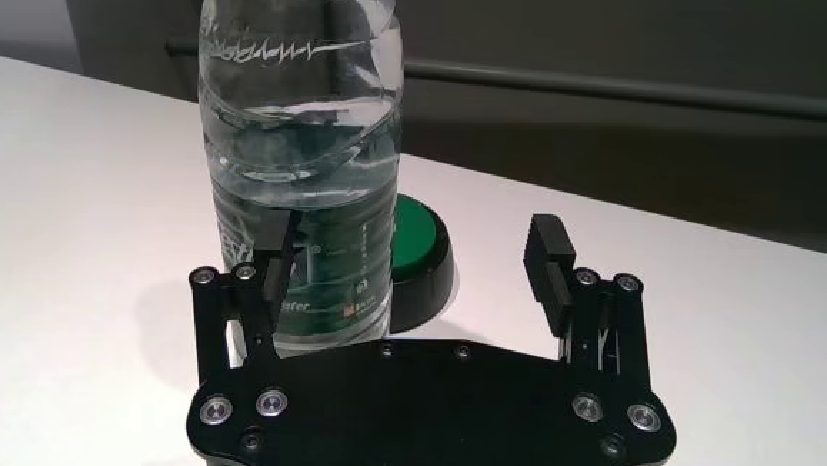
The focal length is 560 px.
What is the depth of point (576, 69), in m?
0.792
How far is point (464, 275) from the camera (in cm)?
30.6
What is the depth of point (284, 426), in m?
0.098
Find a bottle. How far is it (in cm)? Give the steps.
Location: (302, 75)
Endpoints: (199, 82), (402, 82)
Apparent span = 402 − 199 = 203 px
Actual span ≈ 5.3 cm
Depth = focal length × actual span / apparent span = 560 × 5.3 / 203 = 14.6 cm
